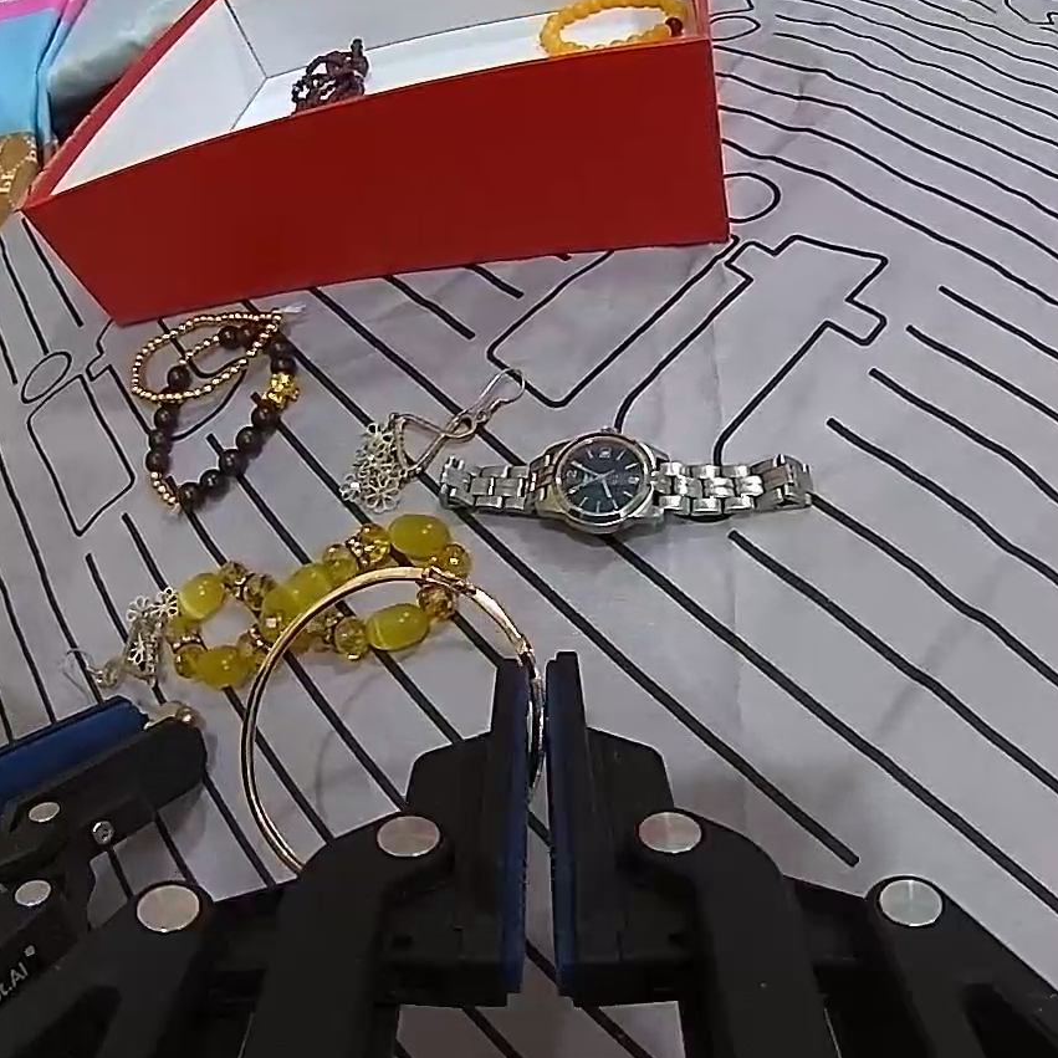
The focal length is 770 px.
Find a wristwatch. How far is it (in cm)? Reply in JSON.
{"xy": [599, 480], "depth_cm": 17.2}
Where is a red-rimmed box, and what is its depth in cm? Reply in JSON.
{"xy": [193, 188], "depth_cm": 20.2}
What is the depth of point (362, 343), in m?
0.223
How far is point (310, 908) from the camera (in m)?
0.064
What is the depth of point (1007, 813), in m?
0.122
